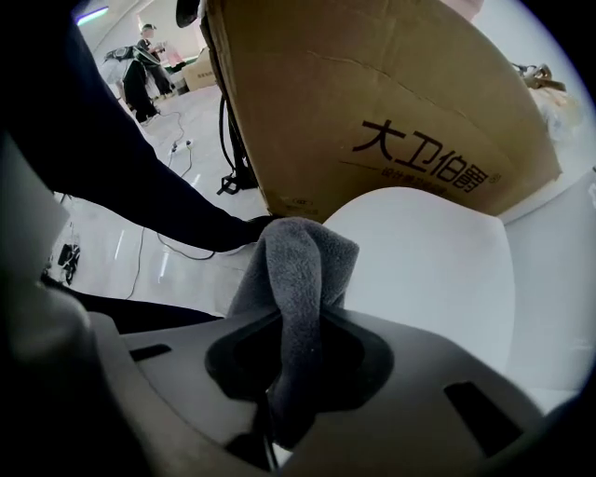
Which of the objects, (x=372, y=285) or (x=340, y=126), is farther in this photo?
(x=340, y=126)

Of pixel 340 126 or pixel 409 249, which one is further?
pixel 340 126

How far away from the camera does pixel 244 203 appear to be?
617 mm

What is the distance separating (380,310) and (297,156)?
0.294 metres

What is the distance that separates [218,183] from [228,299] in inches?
22.74

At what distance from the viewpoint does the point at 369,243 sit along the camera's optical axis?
142 mm

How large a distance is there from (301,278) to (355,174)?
0.278 metres

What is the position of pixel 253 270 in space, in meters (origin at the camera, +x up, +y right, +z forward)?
(-0.025, -0.036, 0.104)

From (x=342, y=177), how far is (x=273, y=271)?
0.282 metres

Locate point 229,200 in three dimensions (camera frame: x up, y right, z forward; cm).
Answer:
(17.9, -33.9, 62.4)

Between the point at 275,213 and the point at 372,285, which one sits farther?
the point at 275,213

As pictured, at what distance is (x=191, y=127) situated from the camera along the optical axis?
2.700 feet

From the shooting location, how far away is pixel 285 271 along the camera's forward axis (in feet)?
0.310

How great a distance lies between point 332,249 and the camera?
0.354 ft

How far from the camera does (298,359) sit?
8.0cm

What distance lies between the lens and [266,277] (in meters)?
0.102

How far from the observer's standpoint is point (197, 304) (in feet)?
1.670
